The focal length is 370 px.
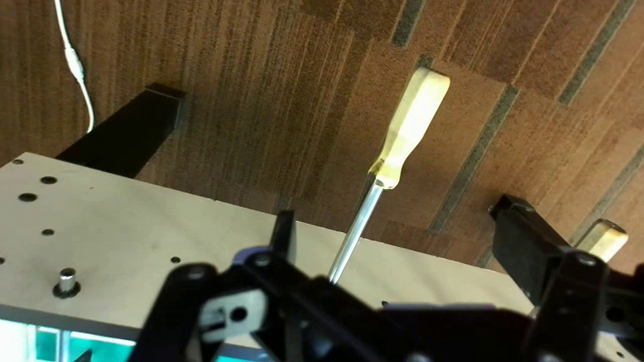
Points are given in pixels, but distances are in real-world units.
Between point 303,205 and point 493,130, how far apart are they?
72.4 centimetres

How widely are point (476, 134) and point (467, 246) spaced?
507mm

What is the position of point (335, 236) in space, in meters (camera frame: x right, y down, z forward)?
(0.019, 0.104, 0.719)

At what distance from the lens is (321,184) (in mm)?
1321

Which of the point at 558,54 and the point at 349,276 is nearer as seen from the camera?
the point at 349,276

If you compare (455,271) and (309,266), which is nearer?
(309,266)

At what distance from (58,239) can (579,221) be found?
1.738 m

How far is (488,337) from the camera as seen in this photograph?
0.284 ft

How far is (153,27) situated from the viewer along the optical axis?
3.401 ft

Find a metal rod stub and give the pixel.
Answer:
[67, 282]

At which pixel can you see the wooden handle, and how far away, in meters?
[412,123], 0.347 meters

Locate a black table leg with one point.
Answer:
(126, 130)

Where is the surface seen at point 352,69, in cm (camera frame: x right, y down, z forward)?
(8.4, -35.1, 114.1)

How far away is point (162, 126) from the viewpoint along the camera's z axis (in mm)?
984

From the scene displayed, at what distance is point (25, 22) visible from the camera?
1.010 m

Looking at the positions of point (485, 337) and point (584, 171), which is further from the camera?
point (584, 171)

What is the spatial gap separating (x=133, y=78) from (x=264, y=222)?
72.4cm

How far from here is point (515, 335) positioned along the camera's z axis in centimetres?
8.7

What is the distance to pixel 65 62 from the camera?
1063 mm

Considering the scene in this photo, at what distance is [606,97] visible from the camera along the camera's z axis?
126.3 centimetres
